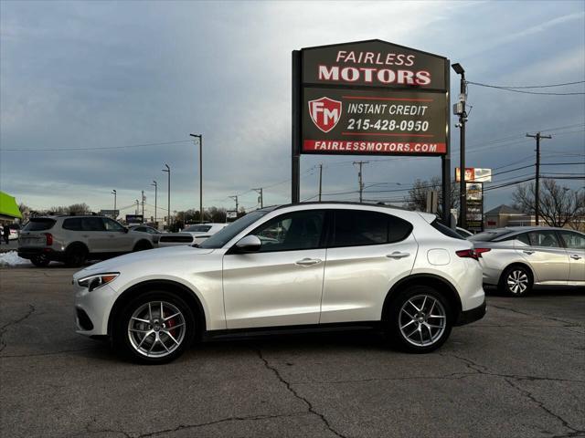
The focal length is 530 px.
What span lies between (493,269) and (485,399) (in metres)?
7.33

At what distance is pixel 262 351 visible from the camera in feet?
19.4

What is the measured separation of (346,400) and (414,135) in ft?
46.0

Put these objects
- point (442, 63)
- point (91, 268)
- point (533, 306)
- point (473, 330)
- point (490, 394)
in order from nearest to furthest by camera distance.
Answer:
point (490, 394)
point (91, 268)
point (473, 330)
point (533, 306)
point (442, 63)

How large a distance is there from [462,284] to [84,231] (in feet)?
51.7

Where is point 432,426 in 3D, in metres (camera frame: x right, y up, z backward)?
(1.00, -1.49, -3.78)

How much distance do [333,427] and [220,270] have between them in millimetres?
2135

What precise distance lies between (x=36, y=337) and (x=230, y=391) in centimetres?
345

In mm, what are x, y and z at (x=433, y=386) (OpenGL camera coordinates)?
(1255, -1490, -4691)

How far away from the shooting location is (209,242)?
19.7ft

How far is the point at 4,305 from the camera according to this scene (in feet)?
30.5

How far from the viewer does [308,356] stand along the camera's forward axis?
18.8 ft

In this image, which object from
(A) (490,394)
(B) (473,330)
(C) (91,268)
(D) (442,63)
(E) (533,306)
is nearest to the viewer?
(A) (490,394)

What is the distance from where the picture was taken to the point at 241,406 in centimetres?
417

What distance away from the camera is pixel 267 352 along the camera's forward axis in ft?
19.3

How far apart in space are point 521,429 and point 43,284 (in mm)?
11928

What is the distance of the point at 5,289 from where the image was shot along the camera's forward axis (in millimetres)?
11648

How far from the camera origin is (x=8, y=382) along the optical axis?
15.6 ft

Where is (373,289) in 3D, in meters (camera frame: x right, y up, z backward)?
(0.87, -0.76, -5.68)

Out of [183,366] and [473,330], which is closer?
[183,366]

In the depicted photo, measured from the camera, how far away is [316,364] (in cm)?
539

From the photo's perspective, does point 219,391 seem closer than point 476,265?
Yes

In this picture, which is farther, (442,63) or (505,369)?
(442,63)
